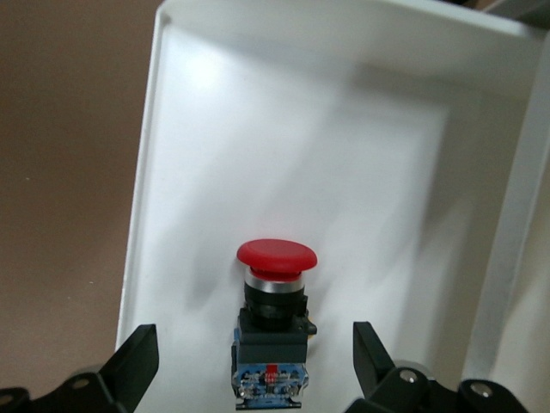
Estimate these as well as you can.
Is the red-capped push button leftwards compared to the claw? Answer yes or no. no
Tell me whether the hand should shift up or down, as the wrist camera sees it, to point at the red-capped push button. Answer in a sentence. In the wrist camera image, pointing straight at the red-capped push button requires the gripper to move up.
